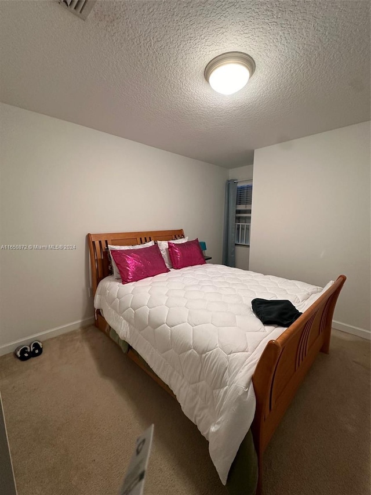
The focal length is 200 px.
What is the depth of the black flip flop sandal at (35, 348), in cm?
206.1
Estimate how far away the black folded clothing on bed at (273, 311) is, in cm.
145.0
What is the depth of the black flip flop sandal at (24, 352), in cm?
199.2
